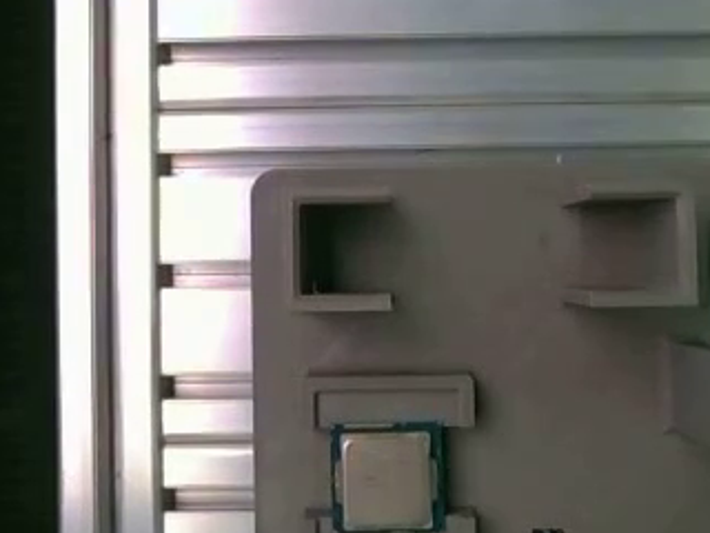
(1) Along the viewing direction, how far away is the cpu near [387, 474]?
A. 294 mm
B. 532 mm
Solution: A. 294 mm
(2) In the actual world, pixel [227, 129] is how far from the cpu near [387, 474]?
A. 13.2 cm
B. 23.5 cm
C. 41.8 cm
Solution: A. 13.2 cm
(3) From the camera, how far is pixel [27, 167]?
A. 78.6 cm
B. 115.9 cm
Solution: B. 115.9 cm
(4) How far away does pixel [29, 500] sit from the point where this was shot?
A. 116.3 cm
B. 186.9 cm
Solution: A. 116.3 cm
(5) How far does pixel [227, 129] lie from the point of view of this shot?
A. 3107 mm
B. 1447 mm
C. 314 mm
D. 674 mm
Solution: C. 314 mm
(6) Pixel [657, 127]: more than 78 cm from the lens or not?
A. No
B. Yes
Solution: A. No
